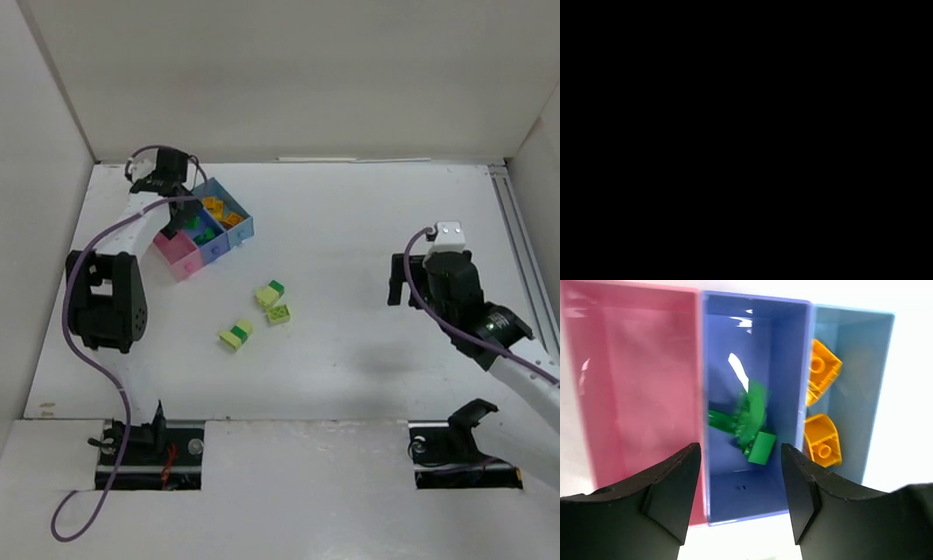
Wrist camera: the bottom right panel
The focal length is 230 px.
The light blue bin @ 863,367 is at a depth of 8 in.
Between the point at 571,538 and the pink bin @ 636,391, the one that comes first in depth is the point at 571,538.
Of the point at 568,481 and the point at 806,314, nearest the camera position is the point at 806,314.
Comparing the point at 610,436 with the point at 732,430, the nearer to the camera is the point at 610,436.
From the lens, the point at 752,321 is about 8 in away.
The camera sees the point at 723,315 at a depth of 8 in.
